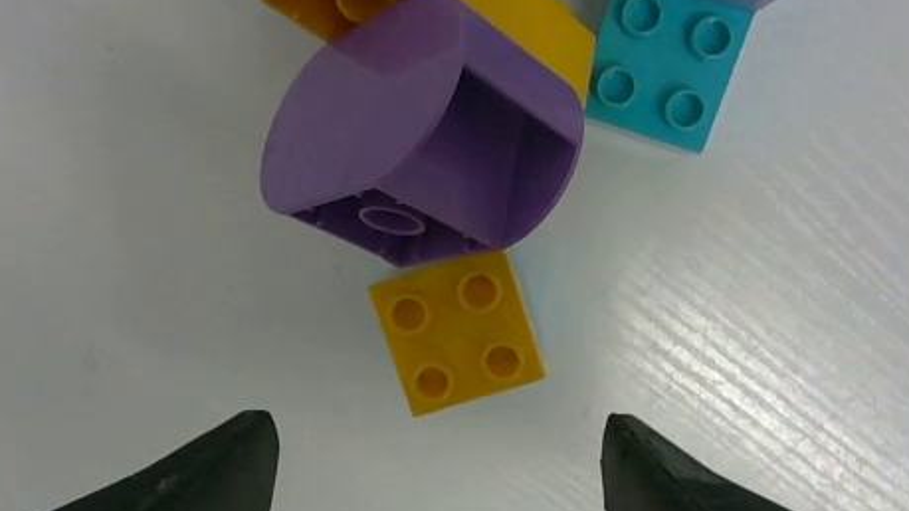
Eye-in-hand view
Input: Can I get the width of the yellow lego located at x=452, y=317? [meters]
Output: The width across the yellow lego located at x=452, y=317 works out to 0.031 meters.
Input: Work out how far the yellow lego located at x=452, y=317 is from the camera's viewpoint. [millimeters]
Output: The yellow lego located at x=452, y=317 sits 168 millimeters from the camera.
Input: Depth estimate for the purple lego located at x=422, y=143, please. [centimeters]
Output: From where the picture was taken, the purple lego located at x=422, y=143 is about 12.3 centimeters away.
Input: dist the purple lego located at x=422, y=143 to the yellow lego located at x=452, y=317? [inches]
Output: The segment joining the purple lego located at x=422, y=143 and the yellow lego located at x=452, y=317 has a length of 2.1 inches.
